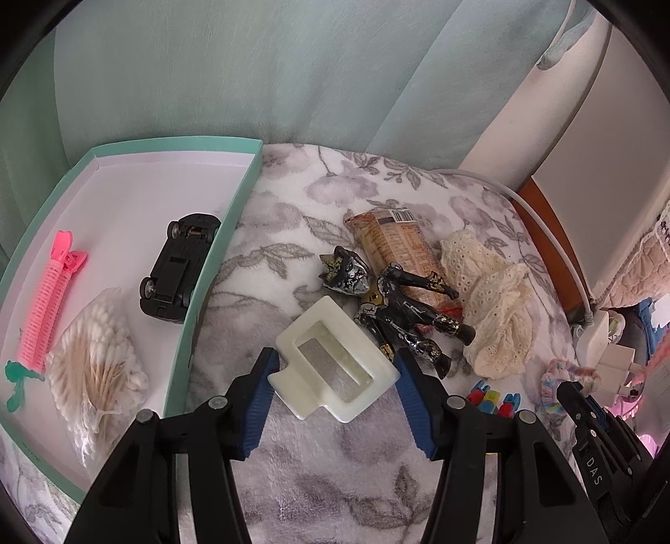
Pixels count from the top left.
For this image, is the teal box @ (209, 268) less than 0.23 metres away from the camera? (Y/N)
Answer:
Y
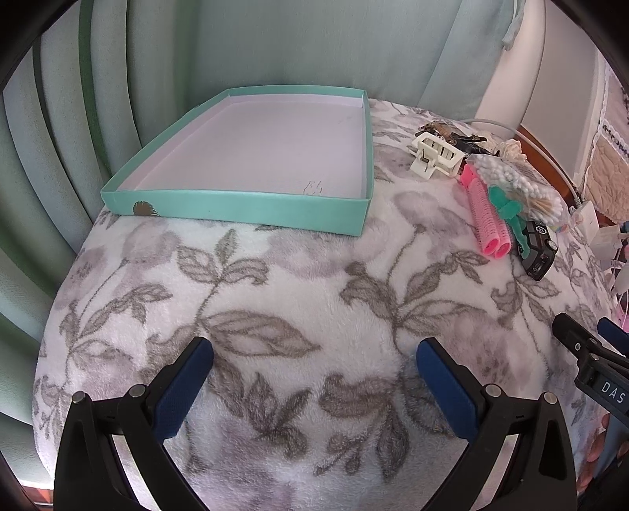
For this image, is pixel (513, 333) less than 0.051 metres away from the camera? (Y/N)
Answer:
N
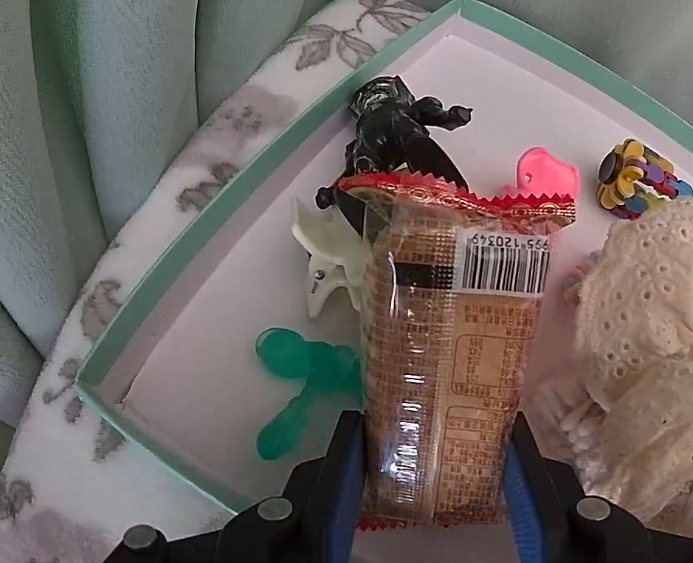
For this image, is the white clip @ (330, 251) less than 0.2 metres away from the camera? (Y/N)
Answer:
Y
